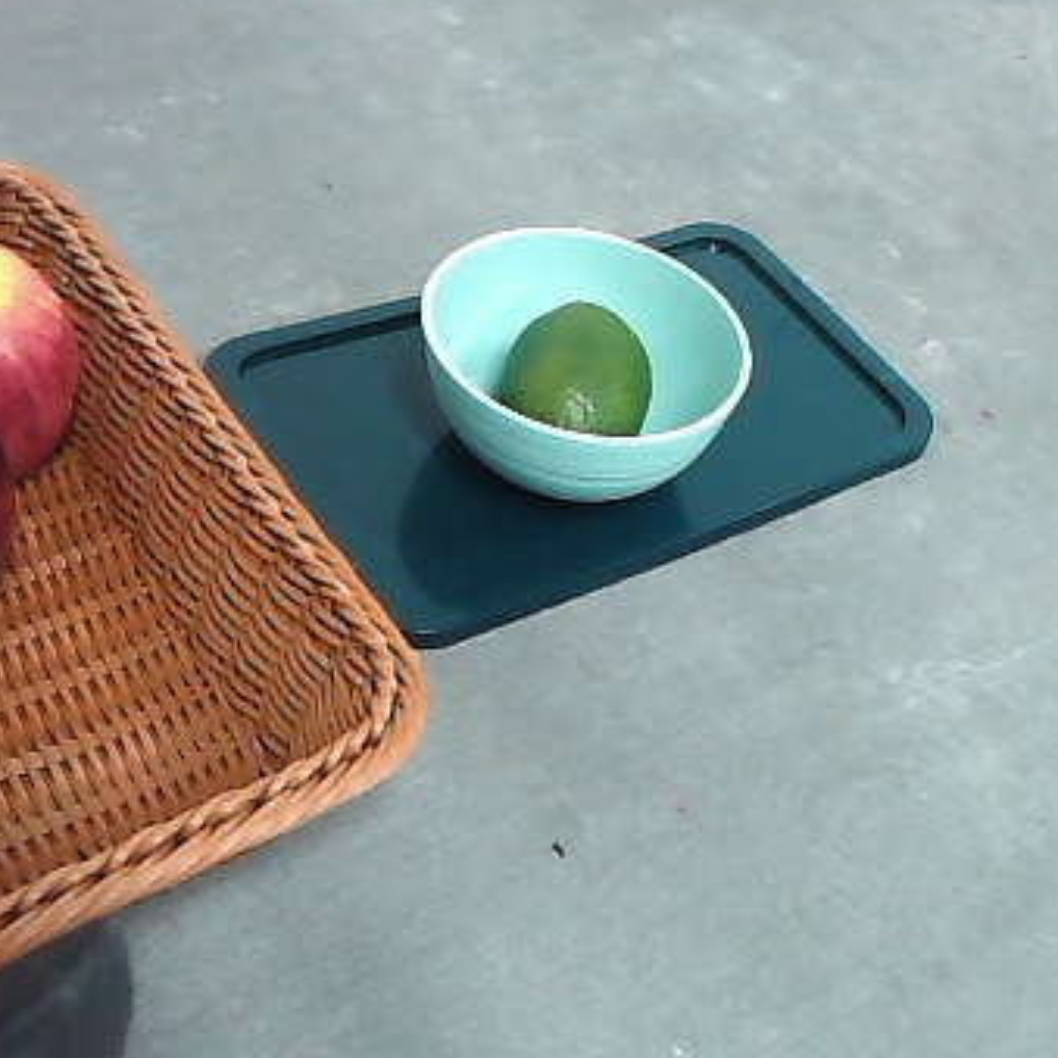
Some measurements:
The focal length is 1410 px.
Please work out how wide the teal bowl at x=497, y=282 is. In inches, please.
4.6 inches
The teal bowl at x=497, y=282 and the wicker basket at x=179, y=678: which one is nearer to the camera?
The wicker basket
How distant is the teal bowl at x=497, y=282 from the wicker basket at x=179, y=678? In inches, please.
7.7 inches
